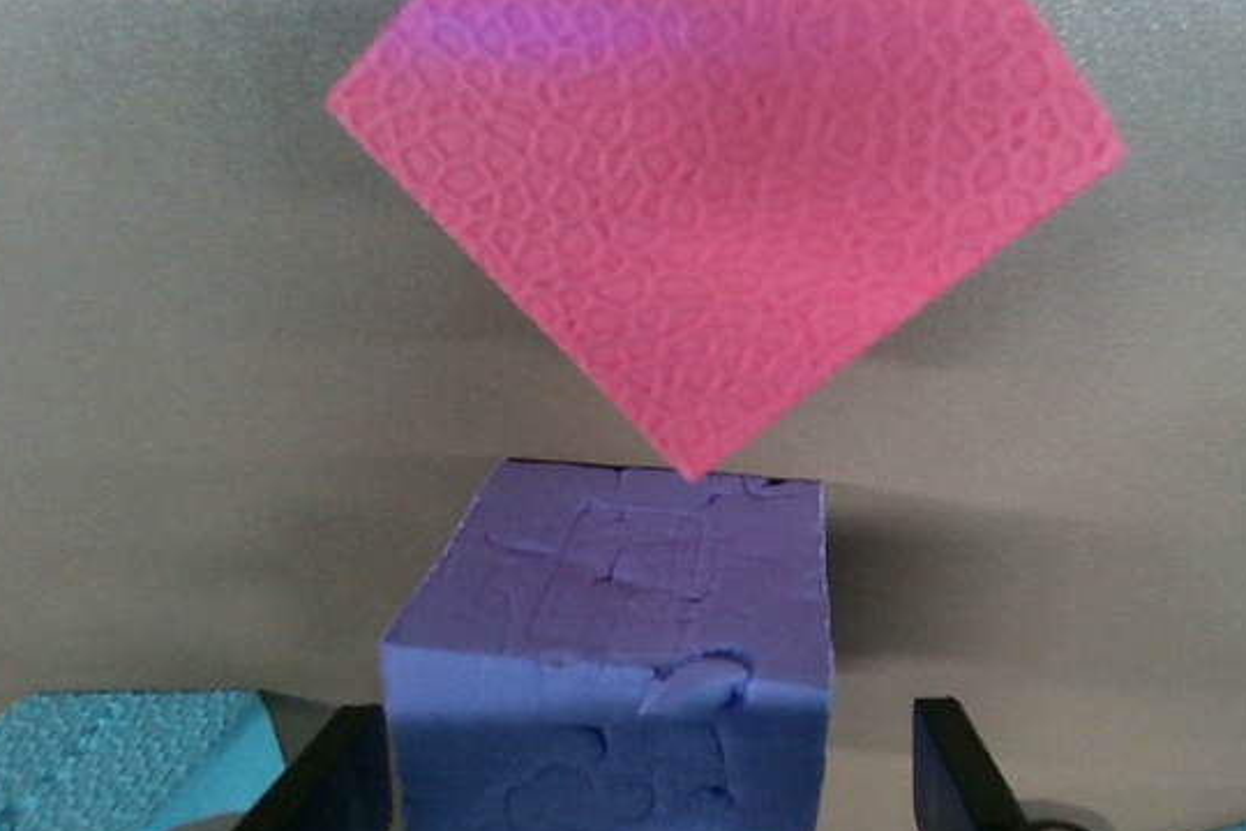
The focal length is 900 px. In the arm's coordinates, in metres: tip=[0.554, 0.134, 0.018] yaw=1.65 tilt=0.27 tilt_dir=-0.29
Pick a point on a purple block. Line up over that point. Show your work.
Purple block: at (610, 661)
Going straight down, the gripper lands at: (652, 712)
Offset right in the picture ≈ 0.001 m
Offset up in the picture ≈ 0.037 m
Picture right, in the arm's axes = (cos(yaw), sin(yaw)) = (cos(1.65), sin(1.65)) = (-0.079, 0.997)
Picture up, in the arm's axes = (-sin(yaw), cos(yaw)) = (-0.997, -0.079)
Move = offset right * picture right + offset up * picture up = 0.001 * (-0.079, 0.997) + 0.037 * (-0.997, -0.079) = (-0.037, -0.002) m
Goal = tip + move = (0.554, 0.134) + (-0.037, -0.002) = (0.517, 0.132) m
Length of the move = sqrt((-0.037)^2 + (-0.002)^2) = 0.037 m
Lined up before the move (within 0.02 m)? 0.037 >= 0.02, so no
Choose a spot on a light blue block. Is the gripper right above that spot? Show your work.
Light blue block: at (77, 776)
Going straight down, the gripper lands at: (652, 712)
Offset right in the picture ≈ -0.119 m
Offset up in the picture ≈ -0.025 m
Picture right, in the arm's axes = (cos(yaw), sin(yaw)) = (cos(1.65), sin(1.65)) = (-0.079, 0.997)
Picture up, in the arm's axes = (-sin(yaw), cos(yaw)) = (-0.997, -0.079)
Move = offset right * picture right + offset up * picture up = -0.119 * (-0.079, 0.997) + (-0.025) * (-0.997, -0.079) = (0.034, -0.117) m
Goal = tip + move = (0.554, 0.134) + (0.034, -0.117) = (0.588, 0.017) m
Length of the move = sqrt(0.034^2 + (-0.117)^2) = 0.122 m
Lined up (within 0.02 m)? 0.122 >= 0.02, so no
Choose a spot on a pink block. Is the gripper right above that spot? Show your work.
Pink block: at (730, 95)
Going straight down, the gripper lands at: (652, 712)
Offset right in the picture ≈ 0.017 m
Offset up in the picture ≈ 0.110 m
Picture right, in the arm's axes = (cos(yaw), sin(yaw)) = (cos(1.65), sin(1.65)) = (-0.079, 0.997)
Picture up, in the arm's axes = (-sin(yaw), cos(yaw)) = (-0.997, -0.079)
Move = offset right * picture right + offset up * picture up = 0.017 * (-0.079, 0.997) + 0.110 * (-0.997, -0.079) = (-0.111, 0.008) m
Goal = tip + move = (0.554, 0.134) + (-0.111, 0.008) = (0.443, 0.142) m
Length of the move = sqrt((-0.111)^2 + 0.008^2) = 0.111 m
Lined up (within 0.02 m)? 0.111 >= 0.02, so no
